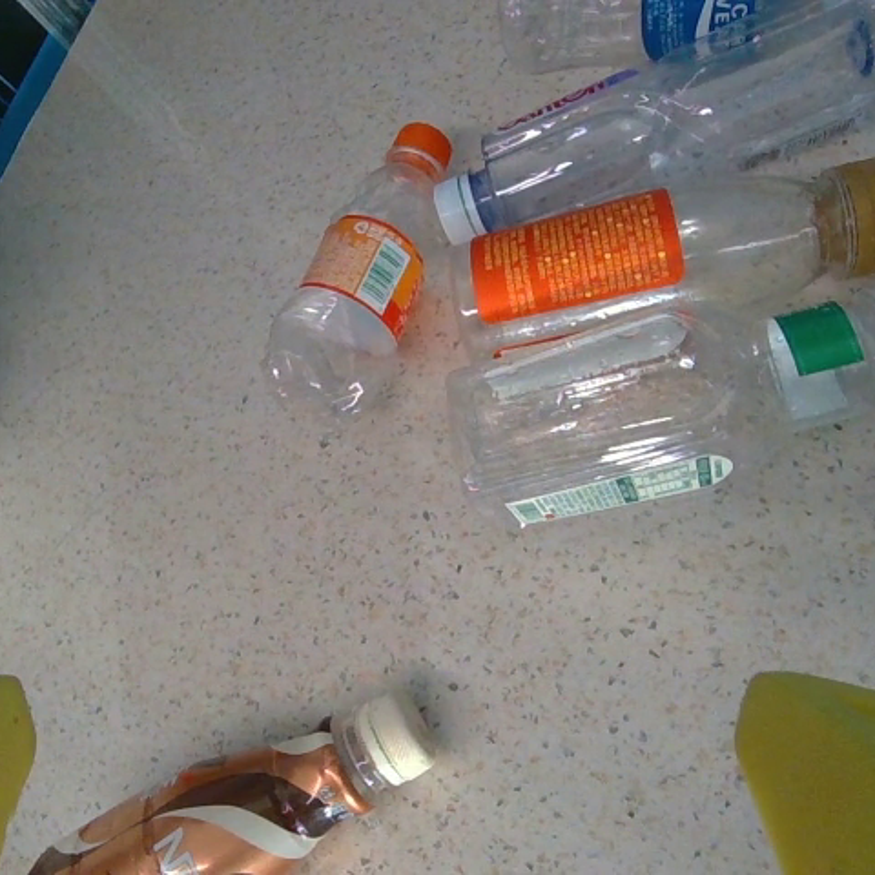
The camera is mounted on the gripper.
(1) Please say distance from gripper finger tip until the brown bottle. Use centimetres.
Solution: 19.4
